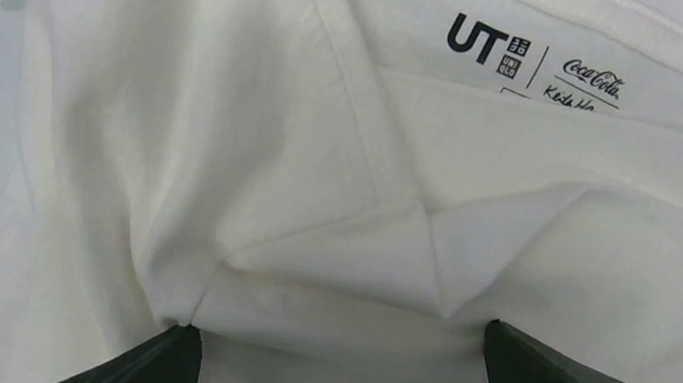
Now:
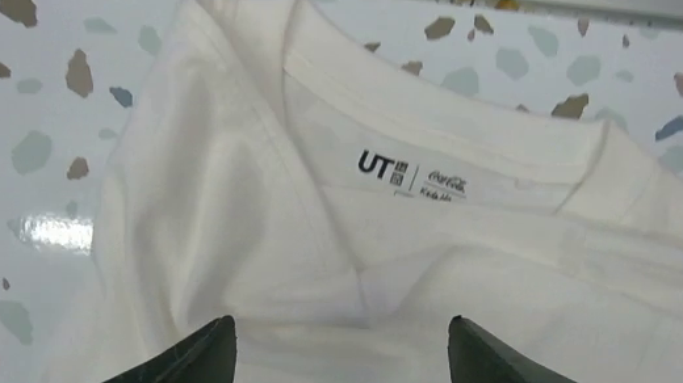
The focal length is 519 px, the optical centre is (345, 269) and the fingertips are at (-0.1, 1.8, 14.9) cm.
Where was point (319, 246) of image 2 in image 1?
[370, 171]
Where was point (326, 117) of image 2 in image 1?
out of view
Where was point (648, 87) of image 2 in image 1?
out of view
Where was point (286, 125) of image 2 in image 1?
out of view
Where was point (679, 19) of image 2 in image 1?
out of view
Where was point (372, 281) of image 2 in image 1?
[450, 230]
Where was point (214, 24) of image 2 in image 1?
out of view
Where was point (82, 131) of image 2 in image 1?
out of view
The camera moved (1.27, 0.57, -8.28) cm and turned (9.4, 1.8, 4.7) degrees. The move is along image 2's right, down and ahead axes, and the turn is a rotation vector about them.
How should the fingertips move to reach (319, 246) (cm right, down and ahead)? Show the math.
In image 1: (370, 171)
Lens distortion: small
Corrected for the turn = (370, 171) rotated by (-9.4, -1.8, -4.7) degrees = (349, 256)
Shift in x = 349 - 319 = 30 px
Pixels from centre = 349 - 345 = 4 px
Depth = (focal length * move right - pixels from centre * move ahead) / shift = (519 * 1.27 - 4 * (-8.28)) / 30 = (659.13 - (-33.12)) / 30 = 692.25 / 30 = 23.1 cm
Right of the camera = (x - centre x) * depth / focal length = (319 - 345) * 23.1 / 519 = -1.2 cm
Down from the camera = (y - centre y) * depth / focal length = (246 - 269) * 23.1 / 519 = -1.0 cm
Offset = (right, down, depth) - fingertips = (-1.2, -1.0, 23.1) - (-0.1, 1.8, 14.9) = (-1.1, -2.8, 8.2) cm
Between the fingers? no
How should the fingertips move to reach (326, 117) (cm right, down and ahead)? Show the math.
In image 1: out of view, so can't triangulate
Estimated depth ~ 22.6 cm
Right of the camera = (x - centre x) * depth / focal length = (326 - 345) * 22.6 / 519 = -0.8 cm
Down from the camera = (y - centre y) * depth / focal length = (117 - 269) * 22.6 / 519 = -6.6 cm
Offset = (right, down, depth) - fingertips = (-0.8, -6.6, 22.6) - (-0.1, 1.8, 14.9) = (-0.7, -8.4, 7.7) cm
Between the fingers? no
